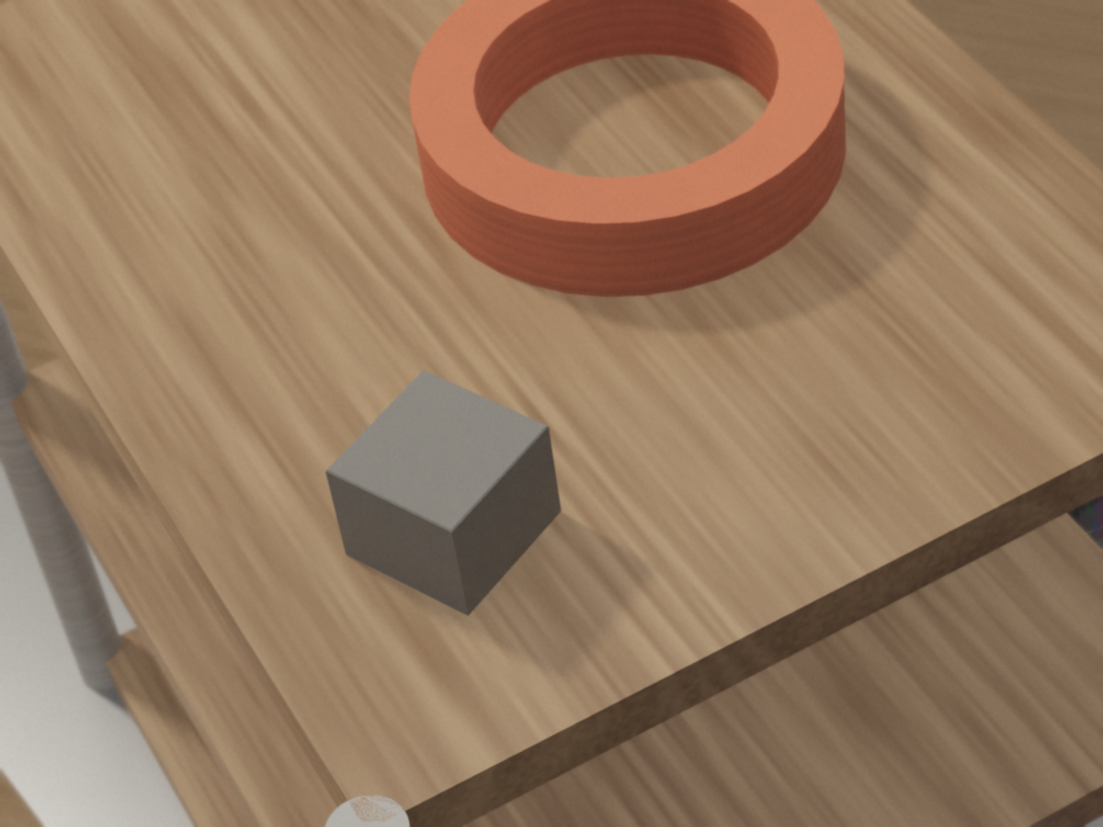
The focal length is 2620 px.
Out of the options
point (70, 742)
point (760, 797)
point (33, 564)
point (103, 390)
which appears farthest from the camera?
point (33, 564)

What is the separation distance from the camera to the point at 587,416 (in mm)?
603

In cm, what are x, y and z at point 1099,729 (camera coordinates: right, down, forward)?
(14.5, 8.3, 68.9)

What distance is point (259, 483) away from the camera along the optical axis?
0.60 metres

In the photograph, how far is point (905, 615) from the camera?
0.72 meters

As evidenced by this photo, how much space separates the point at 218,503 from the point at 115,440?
43 millimetres

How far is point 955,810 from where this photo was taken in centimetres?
67.6

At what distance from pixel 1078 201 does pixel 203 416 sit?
217 mm

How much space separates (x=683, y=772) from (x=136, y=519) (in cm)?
19.0

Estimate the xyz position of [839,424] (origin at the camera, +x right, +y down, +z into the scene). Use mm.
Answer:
(65, 2, 593)

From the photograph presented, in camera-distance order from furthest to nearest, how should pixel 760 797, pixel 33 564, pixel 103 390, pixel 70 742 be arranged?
pixel 33 564 > pixel 70 742 > pixel 760 797 > pixel 103 390

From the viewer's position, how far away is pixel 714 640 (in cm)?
55.4

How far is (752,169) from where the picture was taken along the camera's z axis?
0.62 m

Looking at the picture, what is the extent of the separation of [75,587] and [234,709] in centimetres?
17.6

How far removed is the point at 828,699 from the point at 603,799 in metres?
0.07

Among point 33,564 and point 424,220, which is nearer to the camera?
point 424,220

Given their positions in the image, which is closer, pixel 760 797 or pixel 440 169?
pixel 440 169

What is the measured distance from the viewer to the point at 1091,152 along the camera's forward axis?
2.42 meters

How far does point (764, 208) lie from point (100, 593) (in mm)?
358

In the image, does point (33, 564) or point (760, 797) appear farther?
point (33, 564)

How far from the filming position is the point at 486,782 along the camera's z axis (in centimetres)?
54.0

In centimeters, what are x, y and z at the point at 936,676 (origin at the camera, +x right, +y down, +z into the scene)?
(10.4, 7.1, 70.6)

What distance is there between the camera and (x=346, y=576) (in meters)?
0.58
